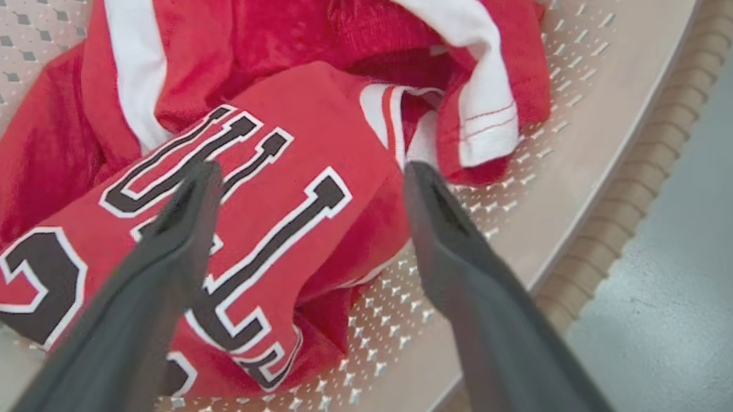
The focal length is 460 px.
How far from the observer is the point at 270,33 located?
191 millimetres

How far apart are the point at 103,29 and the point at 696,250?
28.7cm

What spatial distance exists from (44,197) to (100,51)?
0.065m

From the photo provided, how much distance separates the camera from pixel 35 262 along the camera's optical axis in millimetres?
128

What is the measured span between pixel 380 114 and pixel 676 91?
9.0 cm

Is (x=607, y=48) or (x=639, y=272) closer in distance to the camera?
(x=607, y=48)

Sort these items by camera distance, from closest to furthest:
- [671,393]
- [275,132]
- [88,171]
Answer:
[275,132] < [88,171] < [671,393]

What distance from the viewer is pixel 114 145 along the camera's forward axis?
17.0 cm

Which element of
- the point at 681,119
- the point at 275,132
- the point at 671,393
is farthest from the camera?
the point at 671,393

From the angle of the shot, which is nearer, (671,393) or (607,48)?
(607,48)

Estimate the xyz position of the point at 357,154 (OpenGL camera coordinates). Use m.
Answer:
(-0.003, 0.017, -0.149)

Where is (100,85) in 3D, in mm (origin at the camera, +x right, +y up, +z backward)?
(-109, 49, -169)

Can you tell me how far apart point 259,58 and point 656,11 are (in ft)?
0.478

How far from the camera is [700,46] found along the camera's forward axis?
5.22 inches

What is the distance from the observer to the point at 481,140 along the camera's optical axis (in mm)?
170

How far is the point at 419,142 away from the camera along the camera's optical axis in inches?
7.01

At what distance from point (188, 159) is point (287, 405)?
94 mm

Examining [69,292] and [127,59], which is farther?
[127,59]

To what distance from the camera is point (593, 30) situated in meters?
0.180

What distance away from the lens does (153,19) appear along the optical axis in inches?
6.54

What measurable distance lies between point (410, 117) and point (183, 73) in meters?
0.093

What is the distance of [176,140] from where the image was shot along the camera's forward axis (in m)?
0.159

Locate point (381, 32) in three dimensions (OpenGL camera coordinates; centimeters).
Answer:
(0.7, 7.3, -18.7)
